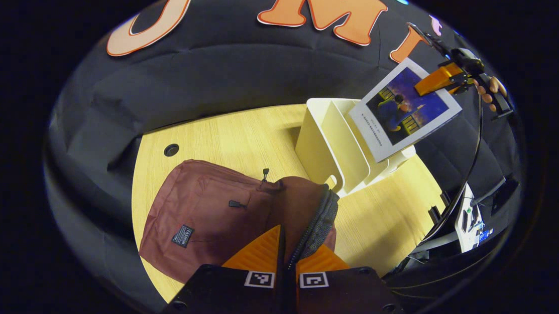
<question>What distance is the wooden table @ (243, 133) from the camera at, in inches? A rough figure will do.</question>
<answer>about 20 inches</answer>
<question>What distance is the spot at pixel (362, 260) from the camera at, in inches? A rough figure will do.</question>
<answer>about 12 inches</answer>
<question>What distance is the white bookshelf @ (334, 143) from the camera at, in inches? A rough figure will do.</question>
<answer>about 17 inches</answer>
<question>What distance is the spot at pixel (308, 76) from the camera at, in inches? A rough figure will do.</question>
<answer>about 19 inches</answer>
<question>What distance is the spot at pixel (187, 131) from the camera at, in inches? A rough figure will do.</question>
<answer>about 19 inches</answer>
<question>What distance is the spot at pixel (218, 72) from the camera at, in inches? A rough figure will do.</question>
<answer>about 14 inches</answer>
